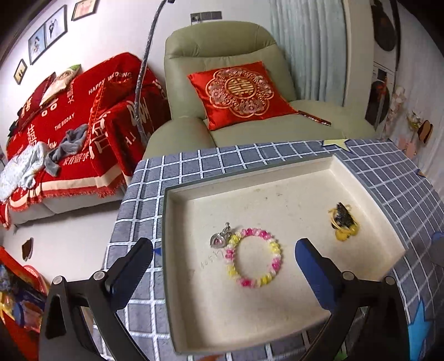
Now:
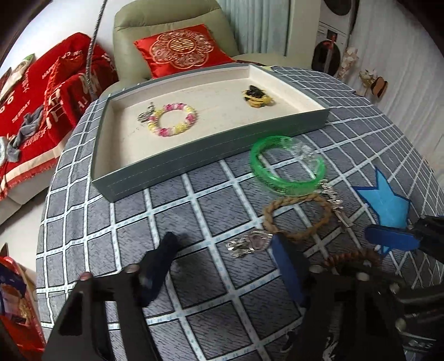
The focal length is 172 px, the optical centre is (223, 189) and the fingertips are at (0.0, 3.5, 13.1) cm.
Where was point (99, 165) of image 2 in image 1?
[175, 320]
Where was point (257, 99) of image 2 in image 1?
[345, 231]
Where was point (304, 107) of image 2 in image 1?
[387, 240]
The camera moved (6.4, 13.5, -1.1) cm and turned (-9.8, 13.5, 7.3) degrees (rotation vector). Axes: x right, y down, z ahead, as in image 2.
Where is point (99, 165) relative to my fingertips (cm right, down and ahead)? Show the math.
Match in image 1: (175, 320)
Lens distortion: too large to triangulate
Depth: about 13.7 cm
Right of the camera: about -12.4 cm
Down from the camera: about -2.4 cm
Offset = (right, down, depth) - fingertips = (-12.4, -2.4, 13.7) - (0.0, 3.5, 13.1) = (-12.4, -5.9, 0.6) cm
Would the fingertips close on that exact spot? no
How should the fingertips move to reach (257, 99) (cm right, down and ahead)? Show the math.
Match in image 1: (345, 231)
Lens distortion: too large to triangulate
Depth: about 22.3 cm
Right of the camera: about 4.8 cm
Down from the camera: about -13.2 cm
Offset = (right, down, depth) - fingertips = (4.8, -13.2, 22.3) - (0.0, 3.5, 13.1) = (4.8, -16.7, 9.2) cm
Would the fingertips close on that exact spot? no
